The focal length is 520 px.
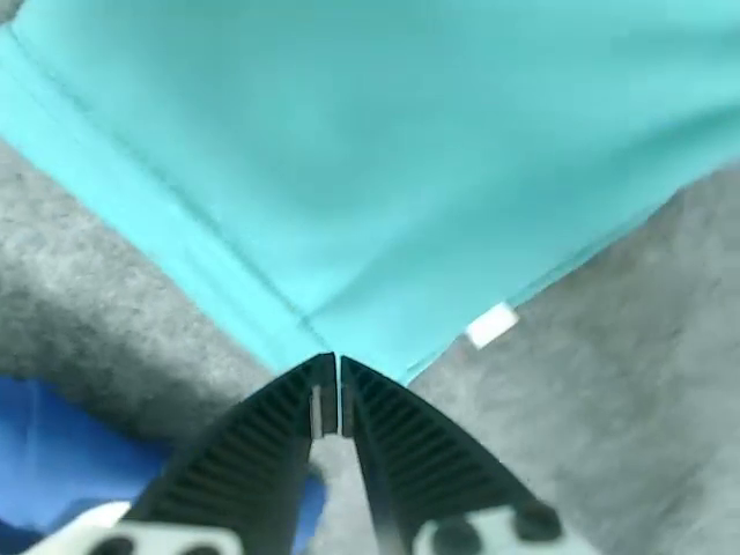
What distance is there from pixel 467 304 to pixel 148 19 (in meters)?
0.122

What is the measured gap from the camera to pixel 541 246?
16.4 cm

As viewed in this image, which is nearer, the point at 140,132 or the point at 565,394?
the point at 140,132

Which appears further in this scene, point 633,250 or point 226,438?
point 633,250

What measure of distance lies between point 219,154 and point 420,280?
72 millimetres

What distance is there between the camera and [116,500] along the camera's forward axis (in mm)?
147

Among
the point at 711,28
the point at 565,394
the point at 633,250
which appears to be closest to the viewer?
the point at 711,28

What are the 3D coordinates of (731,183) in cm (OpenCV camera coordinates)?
(11.0, -2.9, 15.8)

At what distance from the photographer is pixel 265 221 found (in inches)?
6.17

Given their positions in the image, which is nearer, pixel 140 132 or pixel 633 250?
pixel 140 132

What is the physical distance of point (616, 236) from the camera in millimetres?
164

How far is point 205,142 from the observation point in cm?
14.7

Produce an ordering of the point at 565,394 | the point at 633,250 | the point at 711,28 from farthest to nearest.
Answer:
1. the point at 565,394
2. the point at 633,250
3. the point at 711,28

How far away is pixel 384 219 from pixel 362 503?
11.7 centimetres

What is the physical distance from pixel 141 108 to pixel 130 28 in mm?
20

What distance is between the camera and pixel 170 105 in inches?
5.60

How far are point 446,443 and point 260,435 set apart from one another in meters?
0.036

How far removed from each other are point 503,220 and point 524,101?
3.5 cm

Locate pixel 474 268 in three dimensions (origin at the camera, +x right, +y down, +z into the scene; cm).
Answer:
(3.4, -0.3, 16.6)

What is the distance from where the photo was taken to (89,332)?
170 millimetres

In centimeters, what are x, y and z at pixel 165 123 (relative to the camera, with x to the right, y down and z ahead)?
(-5.5, -4.3, 14.4)

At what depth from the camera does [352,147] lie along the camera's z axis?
0.489ft

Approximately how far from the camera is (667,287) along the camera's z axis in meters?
0.172
